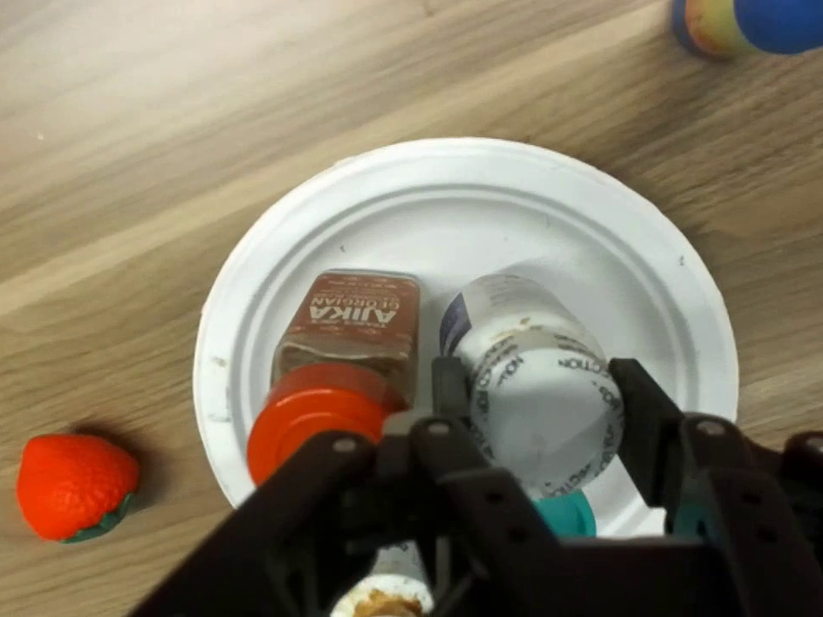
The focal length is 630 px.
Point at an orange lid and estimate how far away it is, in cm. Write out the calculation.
Location: (331, 397)
Edges: (249, 437), (389, 385)
Span in the image = √((389 - 249)² + (437 - 385)²) = 149 px
Physical span ≈ 4.0 cm
Distance = focal length × physical span / span in the image = 630 × 4.0 / 149 = 16.9 cm
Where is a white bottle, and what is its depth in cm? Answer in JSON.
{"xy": [544, 392], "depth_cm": 15.1}
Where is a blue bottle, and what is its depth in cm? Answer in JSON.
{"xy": [723, 28], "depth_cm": 18.7}
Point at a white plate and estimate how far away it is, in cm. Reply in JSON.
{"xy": [445, 211], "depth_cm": 24.1}
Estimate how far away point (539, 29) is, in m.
0.225
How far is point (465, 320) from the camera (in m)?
0.185
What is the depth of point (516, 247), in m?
0.249
